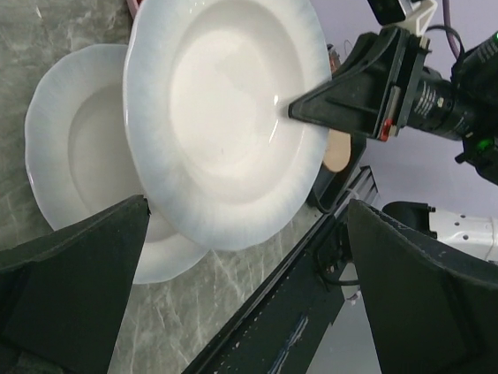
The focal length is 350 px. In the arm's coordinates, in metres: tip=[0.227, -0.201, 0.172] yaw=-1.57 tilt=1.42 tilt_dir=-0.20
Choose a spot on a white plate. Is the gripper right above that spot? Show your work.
White plate: pixel (80, 168)
Spot straight below the gripper: (64, 246)
Gap right in the picture ≈ -0.004 m
Gap up in the picture ≈ 0.057 m
Picture right, in the arm's axes = (cos(yaw), sin(yaw)) = (cos(-1.57), sin(-1.57)) = (0.001, -1.000)
Picture up, in the arm's axes = (-sin(yaw), cos(yaw)) = (1.000, 0.001)
Move = gap right × picture right + gap up × picture up = -0.004 × (0.001, -1.000) + 0.057 × (1.000, 0.001) = (0.057, 0.004) m
New position = tip + move = (0.227, -0.201) + (0.057, 0.004) = (0.284, -0.197) m
Distance to move = √(0.057² + 0.004²) = 0.057 m
Lined up (within 0.02 m)? 0.057 ≥ 0.02, so no
